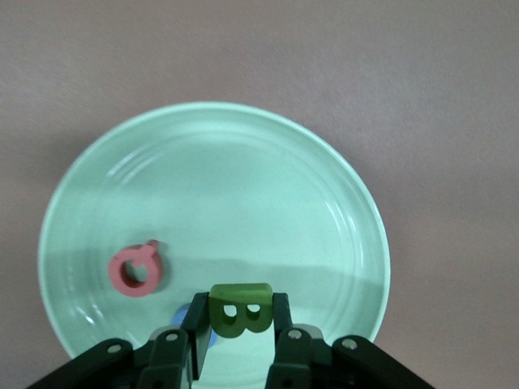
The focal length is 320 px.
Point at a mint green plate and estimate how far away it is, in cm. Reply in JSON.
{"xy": [246, 198], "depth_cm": 18.8}
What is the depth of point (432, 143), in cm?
18.5
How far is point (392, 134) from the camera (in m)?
0.18
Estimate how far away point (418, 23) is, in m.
0.17
